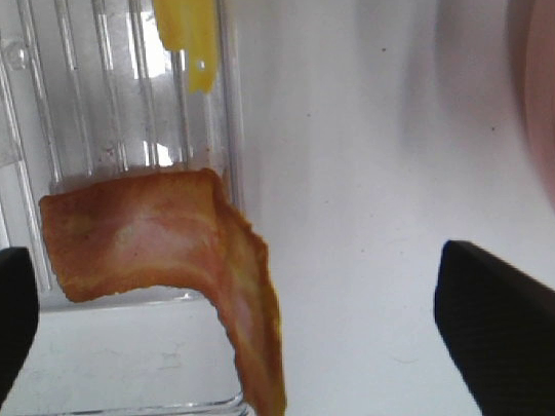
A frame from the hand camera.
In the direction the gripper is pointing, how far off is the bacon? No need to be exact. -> Approximately 49 mm.
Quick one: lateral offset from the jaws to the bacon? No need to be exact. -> 38 mm left.
